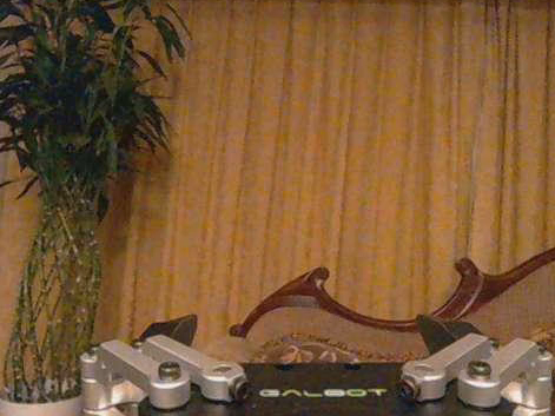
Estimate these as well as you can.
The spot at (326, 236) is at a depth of two hundred thirty-five centimetres.
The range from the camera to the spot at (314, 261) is two hundred thirty-three centimetres.
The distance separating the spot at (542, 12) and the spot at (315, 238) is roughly one hundred sixty-one centimetres.
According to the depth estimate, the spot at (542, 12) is two hundred thirty-one centimetres from the camera.
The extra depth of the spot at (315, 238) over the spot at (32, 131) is sixty-two centimetres.
